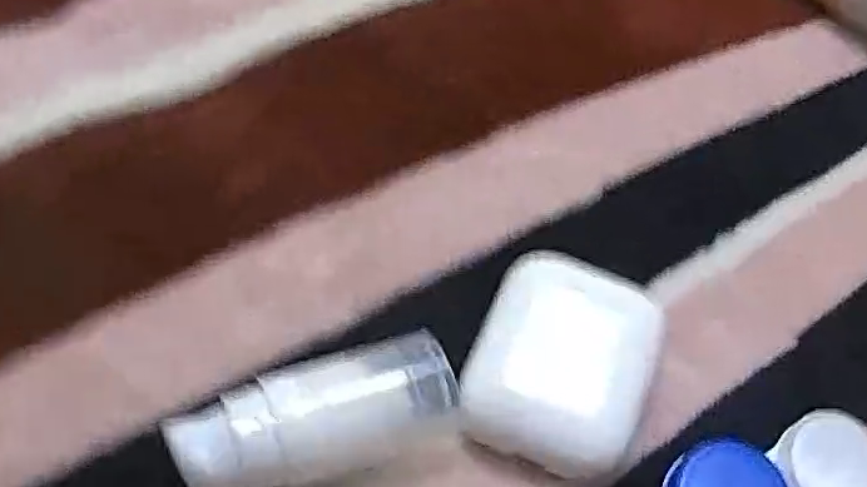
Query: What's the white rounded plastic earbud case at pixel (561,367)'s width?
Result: 4.2cm
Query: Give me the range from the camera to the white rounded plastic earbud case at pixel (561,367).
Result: 17.2cm
